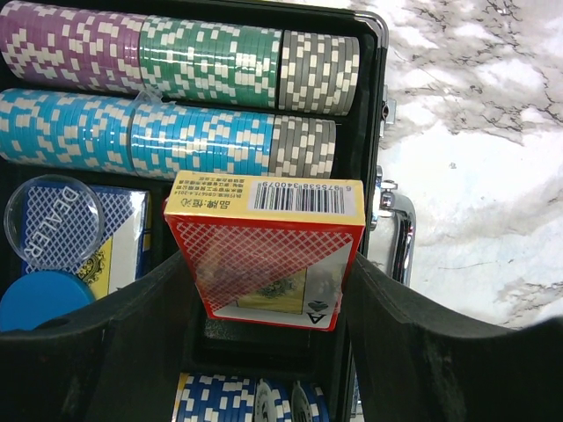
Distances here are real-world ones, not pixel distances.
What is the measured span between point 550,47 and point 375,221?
166mm

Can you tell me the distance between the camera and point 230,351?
0.622ft

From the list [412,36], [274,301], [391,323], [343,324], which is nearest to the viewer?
[391,323]

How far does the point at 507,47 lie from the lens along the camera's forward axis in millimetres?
216

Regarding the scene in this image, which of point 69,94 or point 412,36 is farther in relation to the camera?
point 412,36

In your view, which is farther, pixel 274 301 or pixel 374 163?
pixel 374 163

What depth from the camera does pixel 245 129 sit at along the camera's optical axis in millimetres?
168

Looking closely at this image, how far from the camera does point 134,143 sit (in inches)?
6.53

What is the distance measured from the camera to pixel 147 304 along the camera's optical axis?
9.3 cm

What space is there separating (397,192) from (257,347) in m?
0.125

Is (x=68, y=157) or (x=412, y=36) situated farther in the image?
(x=412, y=36)

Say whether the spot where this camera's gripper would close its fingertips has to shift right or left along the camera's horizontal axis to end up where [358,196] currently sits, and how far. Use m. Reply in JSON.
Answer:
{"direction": "right", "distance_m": 0.031}

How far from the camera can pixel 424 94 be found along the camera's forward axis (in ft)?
0.707

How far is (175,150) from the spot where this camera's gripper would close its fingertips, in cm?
7.0

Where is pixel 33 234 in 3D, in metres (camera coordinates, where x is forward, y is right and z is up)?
(0.179, -0.131, -0.011)

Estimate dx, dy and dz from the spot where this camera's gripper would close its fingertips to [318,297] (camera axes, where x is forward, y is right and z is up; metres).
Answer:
(0.002, 0.021, -0.017)

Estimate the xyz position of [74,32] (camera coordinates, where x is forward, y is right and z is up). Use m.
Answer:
(0.164, -0.101, 0.086)

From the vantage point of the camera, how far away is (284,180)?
0.388ft

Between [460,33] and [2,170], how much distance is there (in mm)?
275

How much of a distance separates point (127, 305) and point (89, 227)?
0.115 metres

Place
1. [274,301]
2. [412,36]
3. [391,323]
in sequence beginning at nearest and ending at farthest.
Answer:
1. [391,323]
2. [274,301]
3. [412,36]

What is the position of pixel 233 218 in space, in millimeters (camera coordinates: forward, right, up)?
(109, -16, -2)

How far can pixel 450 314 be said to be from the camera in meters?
0.081

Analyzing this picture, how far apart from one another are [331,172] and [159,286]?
4.35 inches

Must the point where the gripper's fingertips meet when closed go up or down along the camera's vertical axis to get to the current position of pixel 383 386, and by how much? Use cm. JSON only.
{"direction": "down", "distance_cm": 2.6}

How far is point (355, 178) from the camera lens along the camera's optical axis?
0.176 m
